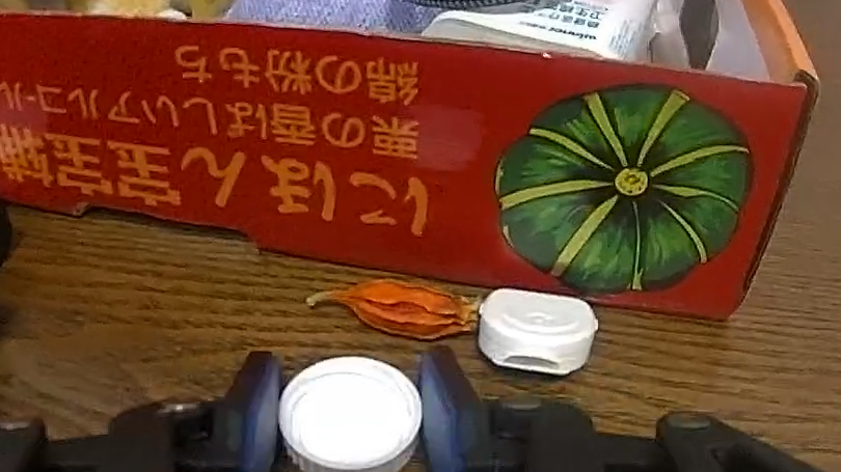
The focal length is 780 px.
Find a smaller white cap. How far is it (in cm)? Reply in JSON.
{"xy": [349, 420], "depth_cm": 12.9}
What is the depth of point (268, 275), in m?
0.21
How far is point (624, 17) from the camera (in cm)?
23.0
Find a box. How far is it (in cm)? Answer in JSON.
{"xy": [349, 145], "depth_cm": 18.8}
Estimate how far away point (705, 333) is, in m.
0.19
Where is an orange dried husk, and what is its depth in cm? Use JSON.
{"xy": [402, 305], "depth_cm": 18.9}
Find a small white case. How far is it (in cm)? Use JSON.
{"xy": [537, 330], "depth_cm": 17.2}
